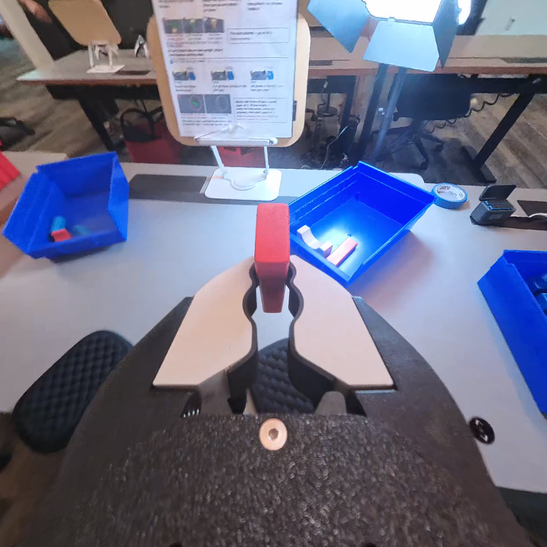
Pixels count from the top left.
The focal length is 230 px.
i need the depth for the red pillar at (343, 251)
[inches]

21.1 inches

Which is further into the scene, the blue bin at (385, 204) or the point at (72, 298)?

The blue bin at (385, 204)

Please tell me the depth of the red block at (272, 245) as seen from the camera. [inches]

4.0 inches

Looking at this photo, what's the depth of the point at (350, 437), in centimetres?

4.9 centimetres

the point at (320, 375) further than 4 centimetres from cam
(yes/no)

Yes

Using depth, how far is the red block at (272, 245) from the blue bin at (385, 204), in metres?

0.612 metres

